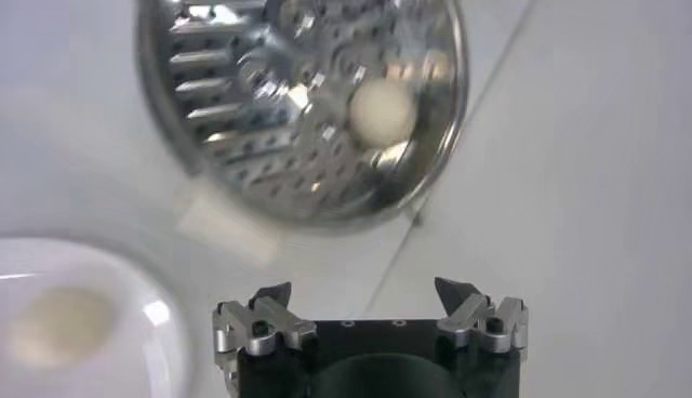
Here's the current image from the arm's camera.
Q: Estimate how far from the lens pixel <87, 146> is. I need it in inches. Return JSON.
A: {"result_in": 15.3}
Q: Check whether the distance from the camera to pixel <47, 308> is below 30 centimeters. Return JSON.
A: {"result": false}
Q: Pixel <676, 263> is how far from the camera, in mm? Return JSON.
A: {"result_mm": 1082}
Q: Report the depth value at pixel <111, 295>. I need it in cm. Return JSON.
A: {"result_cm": 39.8}
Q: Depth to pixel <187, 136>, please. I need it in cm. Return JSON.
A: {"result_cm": 27.0}
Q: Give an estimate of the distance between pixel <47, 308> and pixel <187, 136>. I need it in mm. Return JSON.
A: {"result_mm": 277}
